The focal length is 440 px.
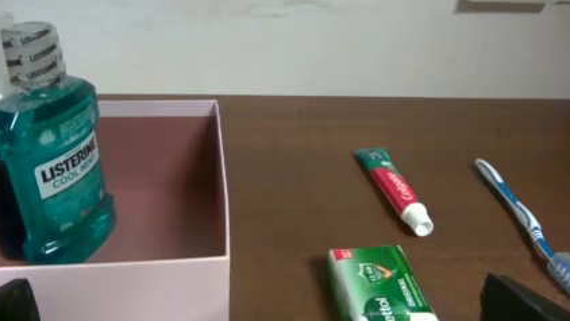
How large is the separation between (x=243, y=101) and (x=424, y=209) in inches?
11.95

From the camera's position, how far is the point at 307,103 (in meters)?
0.621

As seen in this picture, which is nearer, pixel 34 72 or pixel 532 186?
pixel 34 72

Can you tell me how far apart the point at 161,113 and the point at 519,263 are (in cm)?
31.8

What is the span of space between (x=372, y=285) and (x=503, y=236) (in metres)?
0.168

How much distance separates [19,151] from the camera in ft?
0.818

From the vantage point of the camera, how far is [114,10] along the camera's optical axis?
0.540 metres

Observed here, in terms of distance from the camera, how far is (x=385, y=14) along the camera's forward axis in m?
0.597

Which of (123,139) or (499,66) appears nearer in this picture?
(123,139)

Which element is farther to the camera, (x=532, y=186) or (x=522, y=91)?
(x=522, y=91)

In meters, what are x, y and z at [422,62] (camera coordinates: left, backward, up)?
(-0.196, -0.643, 0.141)

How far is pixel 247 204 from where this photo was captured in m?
0.407

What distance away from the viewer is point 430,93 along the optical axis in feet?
2.207

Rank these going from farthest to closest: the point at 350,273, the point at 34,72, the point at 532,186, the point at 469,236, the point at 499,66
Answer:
1. the point at 499,66
2. the point at 532,186
3. the point at 469,236
4. the point at 350,273
5. the point at 34,72

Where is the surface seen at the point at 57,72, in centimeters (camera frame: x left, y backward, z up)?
(14.1, -25.7, 5.5)

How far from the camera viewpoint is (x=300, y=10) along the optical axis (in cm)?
57.6

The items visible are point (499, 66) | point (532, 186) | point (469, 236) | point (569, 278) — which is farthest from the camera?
point (499, 66)

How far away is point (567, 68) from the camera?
0.684m

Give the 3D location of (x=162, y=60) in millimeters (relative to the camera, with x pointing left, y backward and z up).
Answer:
(168, -585, 138)

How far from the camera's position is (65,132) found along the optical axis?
0.866 feet

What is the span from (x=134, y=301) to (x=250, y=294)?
11.4cm

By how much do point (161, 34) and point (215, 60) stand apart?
0.262 ft

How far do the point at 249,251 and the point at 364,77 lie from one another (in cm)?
37.6
